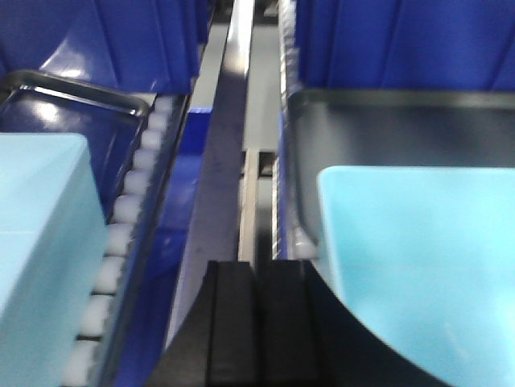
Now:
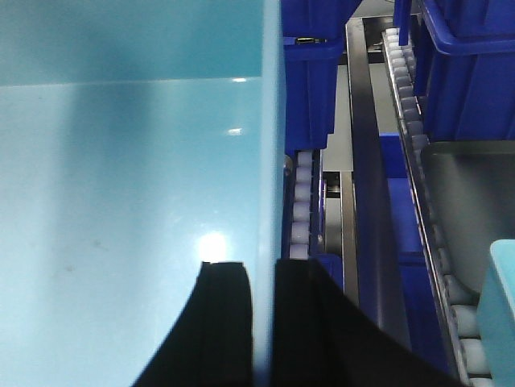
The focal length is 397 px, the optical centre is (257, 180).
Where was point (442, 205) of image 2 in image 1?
[303, 154]
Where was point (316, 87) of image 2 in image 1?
[164, 10]
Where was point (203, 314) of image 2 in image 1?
on the gripper
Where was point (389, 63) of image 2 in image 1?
[282, 21]
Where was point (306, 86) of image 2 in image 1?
[151, 9]
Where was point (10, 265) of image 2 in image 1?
out of view
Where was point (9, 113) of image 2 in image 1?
out of view
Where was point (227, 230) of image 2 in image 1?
out of view
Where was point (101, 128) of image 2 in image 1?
out of view
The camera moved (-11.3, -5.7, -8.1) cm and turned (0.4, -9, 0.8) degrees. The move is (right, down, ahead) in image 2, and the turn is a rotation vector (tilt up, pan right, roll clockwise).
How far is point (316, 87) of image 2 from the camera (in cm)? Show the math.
In image 1: (164, 10)
Lens distortion: small
Without the rotation = (164, 10) rotated by (-0.4, 9, -0.8) degrees = (226, 18)
Disparity in x = 226 - 316 = -90 px
Pixels from centre = 226 - 257 = -31 px
Depth = (focal length * move right - pixels from centre * move ahead) / disparity = (397 * (-11.3) - (-31) * (-8.1)) / (-90) = (-4486.1 - 251.1) / (-90) = -4737.2 / (-90) = 52.6 cm
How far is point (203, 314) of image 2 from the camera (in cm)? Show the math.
In image 1: it moves with the camera, so can't triangulate
Depth ≈ 9.0 cm
